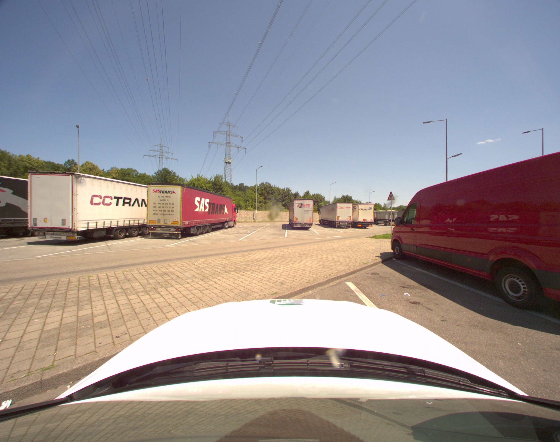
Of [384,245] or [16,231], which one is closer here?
[384,245]

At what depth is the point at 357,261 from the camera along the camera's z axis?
23.7 ft

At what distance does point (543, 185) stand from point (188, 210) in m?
16.5

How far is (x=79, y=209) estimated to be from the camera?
11.7 m

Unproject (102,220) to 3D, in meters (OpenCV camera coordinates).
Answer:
(-11.43, 0.04, 13.22)

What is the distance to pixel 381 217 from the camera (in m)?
48.1

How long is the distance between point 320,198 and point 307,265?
6609cm

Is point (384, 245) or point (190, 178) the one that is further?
point (190, 178)

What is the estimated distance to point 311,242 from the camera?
13661 mm

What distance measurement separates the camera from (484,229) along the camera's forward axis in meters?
4.19

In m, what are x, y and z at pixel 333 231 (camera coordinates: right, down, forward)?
(6.16, 1.43, 26.22)

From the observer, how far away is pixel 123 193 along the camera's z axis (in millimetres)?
14716

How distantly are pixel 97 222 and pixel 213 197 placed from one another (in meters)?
9.73

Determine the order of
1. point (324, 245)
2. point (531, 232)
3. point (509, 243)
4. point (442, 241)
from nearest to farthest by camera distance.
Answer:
point (531, 232)
point (509, 243)
point (442, 241)
point (324, 245)

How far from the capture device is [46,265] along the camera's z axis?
719 cm

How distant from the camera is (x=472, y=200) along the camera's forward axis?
4588mm

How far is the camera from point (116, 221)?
14248 millimetres

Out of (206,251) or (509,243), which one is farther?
(206,251)

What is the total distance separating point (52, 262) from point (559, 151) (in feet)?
45.0

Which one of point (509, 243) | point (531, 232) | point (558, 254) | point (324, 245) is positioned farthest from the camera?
point (324, 245)

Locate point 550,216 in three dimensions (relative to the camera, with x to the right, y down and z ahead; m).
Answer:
(3.98, -0.05, 3.13)

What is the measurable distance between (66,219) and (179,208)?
5.65m

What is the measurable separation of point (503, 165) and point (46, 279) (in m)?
10.4
